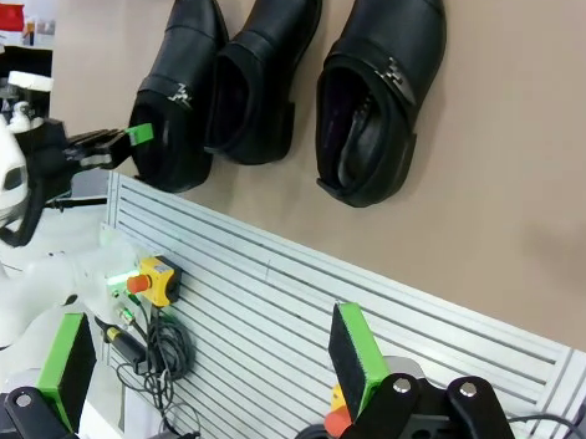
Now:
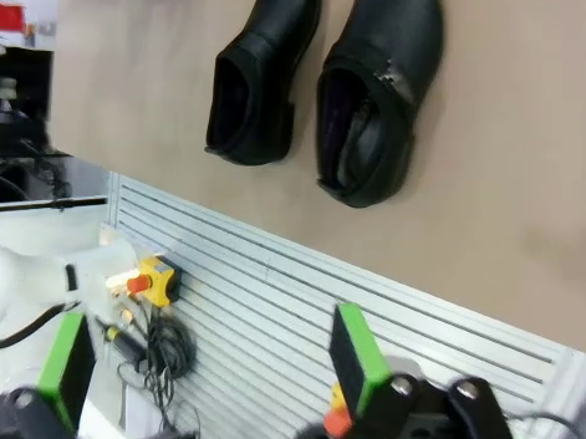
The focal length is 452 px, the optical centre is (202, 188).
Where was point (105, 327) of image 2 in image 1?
[104, 328]
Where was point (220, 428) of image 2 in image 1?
[220, 430]
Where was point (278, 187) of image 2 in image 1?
[278, 186]
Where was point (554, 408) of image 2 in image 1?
[556, 409]
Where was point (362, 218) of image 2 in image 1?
[362, 218]
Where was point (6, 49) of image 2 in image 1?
[5, 47]
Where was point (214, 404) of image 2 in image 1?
[214, 405]
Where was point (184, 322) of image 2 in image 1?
[184, 323]
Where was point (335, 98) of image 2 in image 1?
[335, 97]
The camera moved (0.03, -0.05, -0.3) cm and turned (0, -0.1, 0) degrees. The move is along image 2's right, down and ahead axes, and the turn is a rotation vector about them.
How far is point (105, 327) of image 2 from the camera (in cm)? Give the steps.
In image 1: (104, 328)
Lens distortion: too large to triangulate
Estimated depth ≈ 114.4 cm
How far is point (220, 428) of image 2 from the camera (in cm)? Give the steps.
In image 1: (220, 430)
Lens distortion: too large to triangulate
Estimated depth ≈ 87.1 cm
